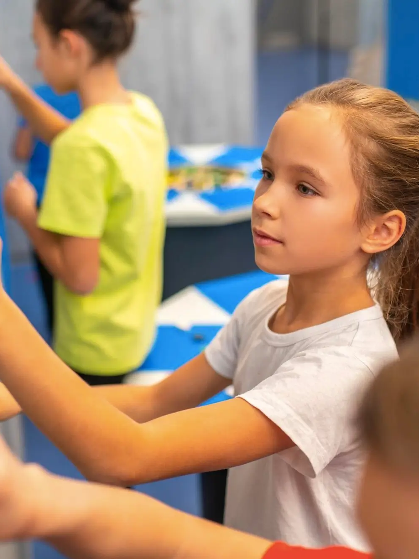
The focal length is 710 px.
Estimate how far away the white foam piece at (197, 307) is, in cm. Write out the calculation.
Edges: (157, 324), (230, 315)
Physical size: about 15.4 cm
Apparent size = sqrt((230 - 157)^2 + (324 - 315)^2) = 74 px
Distance from the camera = focal length * physical size / apparent size = 710 * 15.4 / 74 = 147.8 cm
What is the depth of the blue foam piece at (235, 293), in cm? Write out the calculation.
Edges: (203, 293), (278, 278)
Physical size: about 16.7 cm
Apparent size = sqrt((278 - 203)^2 + (293 - 278)^2) = 76 px
Distance from the camera = focal length * physical size / apparent size = 710 * 16.7 / 76 = 156.0 cm
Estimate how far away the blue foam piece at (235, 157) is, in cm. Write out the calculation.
Edges: (212, 159), (259, 159)
Physical size: about 16.2 cm
Apparent size = 259 - 212 = 47 px
Distance from the camera = focal length * physical size / apparent size = 710 * 16.2 / 47 = 244.7 cm
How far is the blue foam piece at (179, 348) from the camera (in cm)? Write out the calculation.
Edges: (139, 370), (221, 326)
Physical size: about 18.1 cm
Apparent size = sqrt((221 - 139)^2 + (370 - 326)^2) = 93 px
Distance from the camera = focal length * physical size / apparent size = 710 * 18.1 / 93 = 138.2 cm
